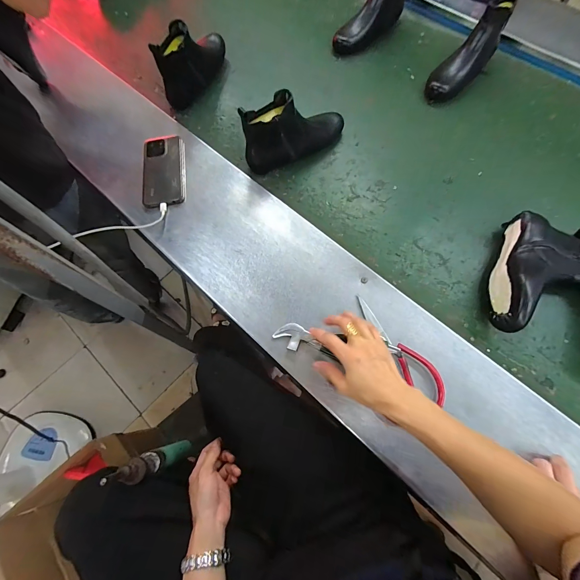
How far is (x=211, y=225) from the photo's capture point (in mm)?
572

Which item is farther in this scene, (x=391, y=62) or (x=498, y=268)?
(x=391, y=62)

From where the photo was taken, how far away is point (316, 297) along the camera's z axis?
0.511 meters

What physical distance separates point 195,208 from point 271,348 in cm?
32.2

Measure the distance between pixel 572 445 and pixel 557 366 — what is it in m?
0.128

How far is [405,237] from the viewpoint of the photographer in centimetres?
57.7

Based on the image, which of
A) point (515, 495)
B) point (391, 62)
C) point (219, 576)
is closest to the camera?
point (515, 495)

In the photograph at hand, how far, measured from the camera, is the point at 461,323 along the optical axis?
51.1cm

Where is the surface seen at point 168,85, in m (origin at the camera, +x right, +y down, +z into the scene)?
(-0.273, -0.459, 0.656)

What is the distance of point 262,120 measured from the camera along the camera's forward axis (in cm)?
53.7

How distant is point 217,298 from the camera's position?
1.689 ft

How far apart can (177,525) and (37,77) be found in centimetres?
103.0

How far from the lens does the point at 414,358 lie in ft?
1.500

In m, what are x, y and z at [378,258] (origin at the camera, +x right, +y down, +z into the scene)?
(0.170, -0.061, 0.560)

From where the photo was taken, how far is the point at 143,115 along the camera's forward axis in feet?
2.147

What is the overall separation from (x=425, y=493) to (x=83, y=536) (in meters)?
0.498

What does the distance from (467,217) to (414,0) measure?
74.6cm

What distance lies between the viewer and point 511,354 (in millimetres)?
492

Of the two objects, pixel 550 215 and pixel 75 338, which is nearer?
pixel 550 215

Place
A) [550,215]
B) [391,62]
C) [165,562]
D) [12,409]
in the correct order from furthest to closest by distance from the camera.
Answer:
[12,409] → [391,62] → [550,215] → [165,562]

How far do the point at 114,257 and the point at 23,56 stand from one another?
0.490m

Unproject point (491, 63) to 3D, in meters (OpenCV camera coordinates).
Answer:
(0.514, -0.577, 0.746)

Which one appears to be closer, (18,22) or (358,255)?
(358,255)
